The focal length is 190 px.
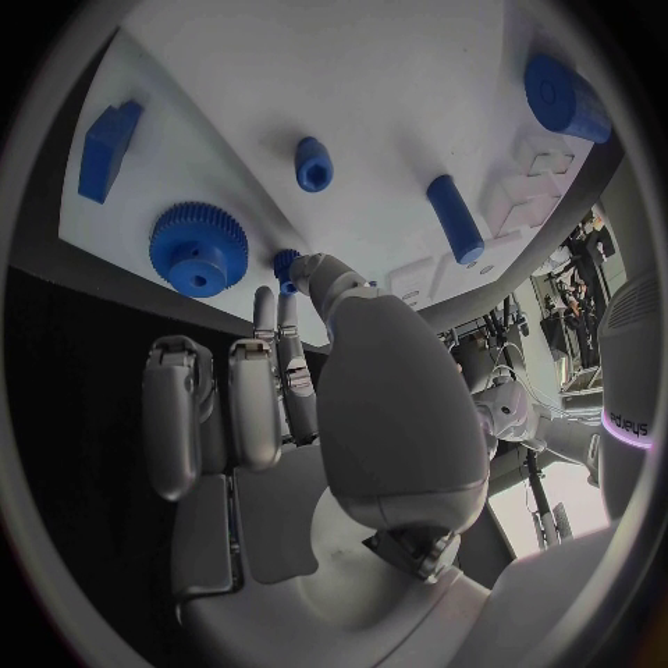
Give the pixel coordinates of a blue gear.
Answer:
[199,247]

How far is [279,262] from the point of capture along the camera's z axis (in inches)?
4.90

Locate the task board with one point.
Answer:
(416,85)

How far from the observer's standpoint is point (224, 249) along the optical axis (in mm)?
92

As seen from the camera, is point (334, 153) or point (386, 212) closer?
point (334, 153)

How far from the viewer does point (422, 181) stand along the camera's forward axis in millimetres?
79

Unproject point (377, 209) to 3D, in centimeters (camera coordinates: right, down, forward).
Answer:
(2.7, -5.5, 9.3)

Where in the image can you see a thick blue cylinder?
[567, 96]

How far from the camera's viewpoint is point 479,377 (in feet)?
4.082

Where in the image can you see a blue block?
(113, 146)

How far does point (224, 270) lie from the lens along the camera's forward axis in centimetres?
9.7

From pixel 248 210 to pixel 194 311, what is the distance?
11.9cm

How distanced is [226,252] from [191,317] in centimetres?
11.6

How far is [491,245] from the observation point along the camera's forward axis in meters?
0.154

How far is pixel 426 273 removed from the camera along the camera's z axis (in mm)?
183

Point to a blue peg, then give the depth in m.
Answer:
(455, 216), 0.072 m

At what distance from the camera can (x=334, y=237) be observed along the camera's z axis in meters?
0.108

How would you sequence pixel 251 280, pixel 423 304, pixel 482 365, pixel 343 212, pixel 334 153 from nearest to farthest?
pixel 334 153 → pixel 343 212 → pixel 251 280 → pixel 423 304 → pixel 482 365

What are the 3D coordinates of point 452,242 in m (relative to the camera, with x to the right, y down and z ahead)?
(0.060, -0.036, 0.076)

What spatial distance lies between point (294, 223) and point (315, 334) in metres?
0.224

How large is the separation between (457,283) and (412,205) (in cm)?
19.9

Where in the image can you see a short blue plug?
[313,163]
